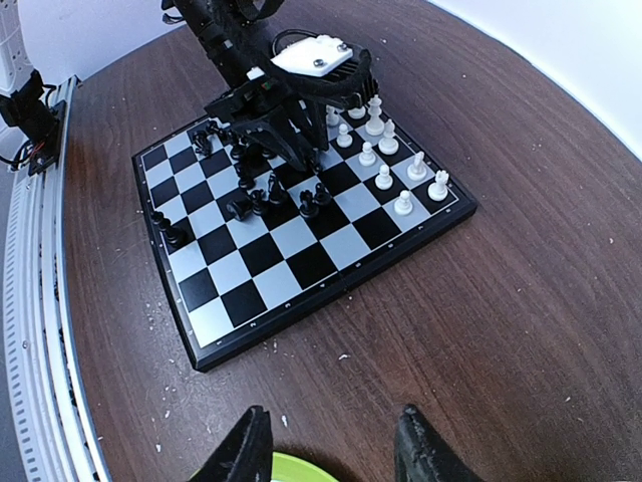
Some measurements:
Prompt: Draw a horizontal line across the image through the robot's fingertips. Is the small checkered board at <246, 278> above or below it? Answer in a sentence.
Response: The small checkered board at <246, 278> appears above the robot's fingertips in the image.

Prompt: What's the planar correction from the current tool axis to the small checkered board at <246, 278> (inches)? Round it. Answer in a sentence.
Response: The alignment correction needed for the small checkered board at <246, 278> in the gripper's frame is 3 inches to the left and 2 inches down.

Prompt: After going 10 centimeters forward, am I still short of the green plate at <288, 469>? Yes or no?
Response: no

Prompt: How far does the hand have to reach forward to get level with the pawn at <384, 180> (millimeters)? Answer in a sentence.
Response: In the gripper's forward direction, the gap from the tips to the pawn at <384, 180> measures 236 millimeters.

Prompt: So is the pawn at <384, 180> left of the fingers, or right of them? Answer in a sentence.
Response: From the hand's current position, the pawn at <384, 180> is to the right.

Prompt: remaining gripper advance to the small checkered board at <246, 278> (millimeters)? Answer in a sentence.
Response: In the pointing direction, the distance still to close between the jaws and the small checkered board at <246, 278> is 178 millimeters.

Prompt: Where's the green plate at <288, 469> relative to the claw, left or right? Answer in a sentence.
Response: Relative to the gripper, the green plate at <288, 469> is on the left.

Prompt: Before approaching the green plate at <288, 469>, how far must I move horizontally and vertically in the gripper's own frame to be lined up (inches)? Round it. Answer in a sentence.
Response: The sideways and vertical offset from the gripper's axis to the green plate at <288, 469> is 1 inch to the left and 6 inches down.

